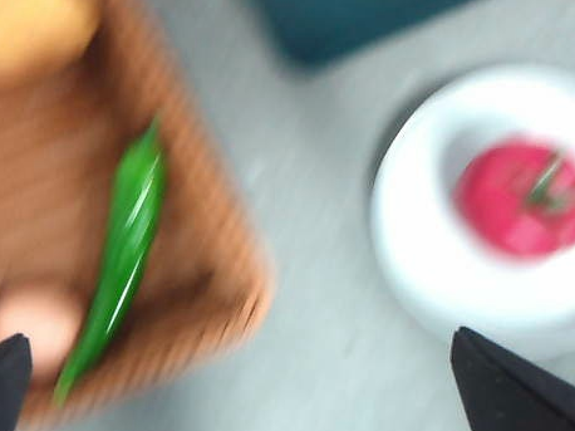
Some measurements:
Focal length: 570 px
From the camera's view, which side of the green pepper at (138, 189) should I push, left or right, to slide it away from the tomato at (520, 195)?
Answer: right
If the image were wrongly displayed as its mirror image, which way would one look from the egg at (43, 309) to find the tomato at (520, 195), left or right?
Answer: left
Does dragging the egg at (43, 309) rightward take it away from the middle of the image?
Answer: no
